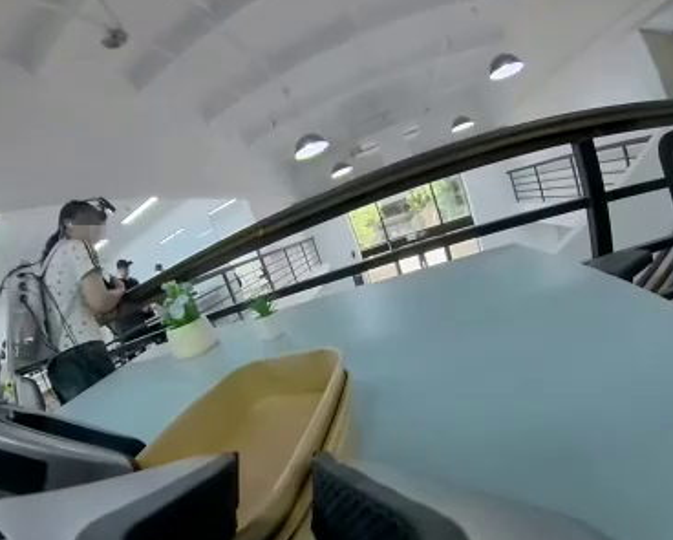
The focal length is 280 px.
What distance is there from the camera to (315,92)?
4728mm

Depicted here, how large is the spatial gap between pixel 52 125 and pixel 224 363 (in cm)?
310.3

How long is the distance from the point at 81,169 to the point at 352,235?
6572mm

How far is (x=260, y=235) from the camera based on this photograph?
0.833 m

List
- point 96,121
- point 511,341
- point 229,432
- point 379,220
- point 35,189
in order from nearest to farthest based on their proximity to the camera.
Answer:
point 229,432, point 511,341, point 35,189, point 96,121, point 379,220

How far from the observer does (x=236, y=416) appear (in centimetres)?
17.2

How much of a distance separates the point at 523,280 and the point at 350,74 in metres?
5.375

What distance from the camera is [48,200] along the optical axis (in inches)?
61.80

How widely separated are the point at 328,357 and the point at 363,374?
0.390 feet

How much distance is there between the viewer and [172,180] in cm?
323.6

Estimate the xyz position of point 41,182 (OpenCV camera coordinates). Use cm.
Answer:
(-240.0, -89.7, 151.5)

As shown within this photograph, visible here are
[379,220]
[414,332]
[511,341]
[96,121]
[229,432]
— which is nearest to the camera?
[229,432]

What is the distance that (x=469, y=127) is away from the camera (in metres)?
6.044

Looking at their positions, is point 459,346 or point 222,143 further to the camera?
point 222,143

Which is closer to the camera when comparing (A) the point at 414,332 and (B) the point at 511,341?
(B) the point at 511,341

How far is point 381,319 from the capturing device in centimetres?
43.3

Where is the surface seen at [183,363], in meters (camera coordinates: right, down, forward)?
(-0.336, 0.202, 0.523)

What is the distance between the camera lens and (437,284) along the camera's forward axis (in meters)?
0.517

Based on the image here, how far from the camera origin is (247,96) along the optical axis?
4.126 m

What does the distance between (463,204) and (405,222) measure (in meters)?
1.758

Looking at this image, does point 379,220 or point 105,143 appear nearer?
point 105,143

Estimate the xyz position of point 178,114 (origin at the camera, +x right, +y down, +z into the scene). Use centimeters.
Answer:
(-221.2, -243.4, 351.8)

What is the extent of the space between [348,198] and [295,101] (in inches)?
196.28
